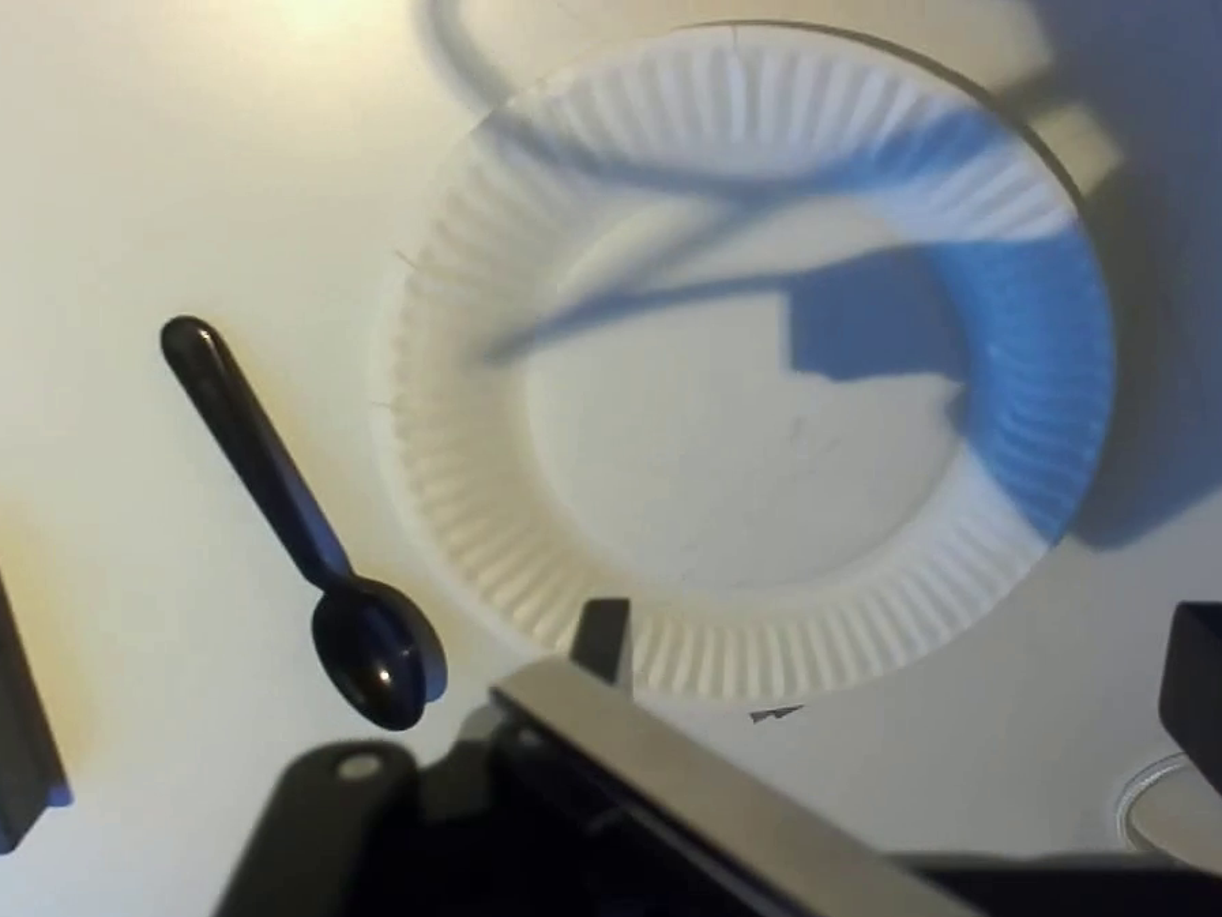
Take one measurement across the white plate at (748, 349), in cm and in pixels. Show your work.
Physical size: about 21.7 cm
Opposite edges: (420, 247), (1086, 487)
Apparent size = sqrt((1086 - 420)^2 + (487 - 247)^2) = 708 px
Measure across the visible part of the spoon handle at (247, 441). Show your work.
Physical size: about 9.8 cm
Opposite edges: (176, 317), (330, 585)
Apparent size = sqrt((330 - 176)^2 + (585 - 317)^2) = 309 px
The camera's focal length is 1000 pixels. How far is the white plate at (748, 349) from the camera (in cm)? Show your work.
Distance = focal length * physical size / apparent size = 1000 * 21.7 / 708 = 30.6 cm
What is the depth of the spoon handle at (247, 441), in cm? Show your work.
Distance = focal length * physical size / apparent size = 1000 * 9.8 / 309 = 31.7 cm
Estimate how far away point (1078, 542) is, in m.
0.35
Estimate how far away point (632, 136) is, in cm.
27.2
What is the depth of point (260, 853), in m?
0.09
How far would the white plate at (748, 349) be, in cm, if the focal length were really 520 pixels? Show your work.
Distance = focal length * physical size / apparent size = 520 * 21.7 / 708 = 15.9 cm
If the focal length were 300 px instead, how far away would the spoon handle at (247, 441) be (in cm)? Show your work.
Distance = focal length * physical size / apparent size = 300 * 9.8 / 309 = 9.5 cm
